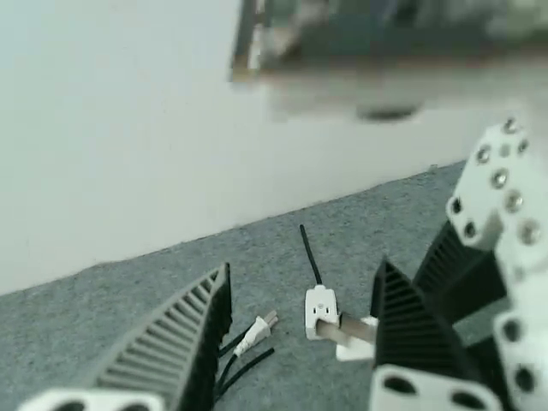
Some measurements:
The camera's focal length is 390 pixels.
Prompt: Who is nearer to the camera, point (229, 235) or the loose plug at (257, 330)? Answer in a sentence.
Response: The loose plug at (257, 330) is closer to the camera.

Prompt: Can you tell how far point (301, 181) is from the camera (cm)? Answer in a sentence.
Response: The camera is 53.6 cm from point (301, 181).

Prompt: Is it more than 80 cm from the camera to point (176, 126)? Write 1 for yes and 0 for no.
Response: 0

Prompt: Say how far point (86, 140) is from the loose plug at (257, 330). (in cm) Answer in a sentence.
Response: It comes to 27.3 cm.

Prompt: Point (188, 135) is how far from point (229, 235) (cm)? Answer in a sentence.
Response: I'd say 14.4 cm.

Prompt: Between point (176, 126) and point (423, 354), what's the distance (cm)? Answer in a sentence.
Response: I'd say 40.8 cm.

